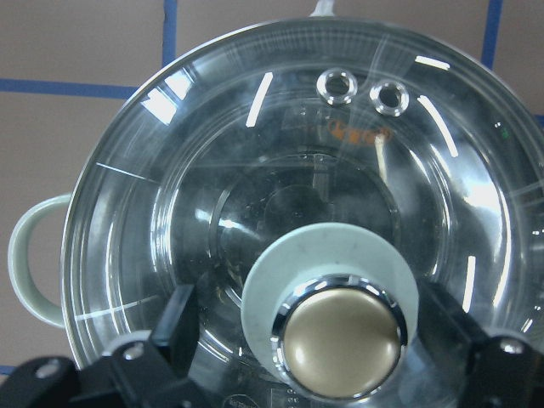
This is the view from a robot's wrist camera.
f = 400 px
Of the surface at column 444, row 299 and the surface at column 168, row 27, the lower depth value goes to the surface at column 444, row 299.
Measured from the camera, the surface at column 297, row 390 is 131 millimetres away.
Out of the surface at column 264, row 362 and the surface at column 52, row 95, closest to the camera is the surface at column 264, row 362.
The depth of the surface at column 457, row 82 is 168 millimetres.
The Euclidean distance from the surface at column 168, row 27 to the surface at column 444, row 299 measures 272 millimetres.
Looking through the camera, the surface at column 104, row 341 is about 186 millimetres away.
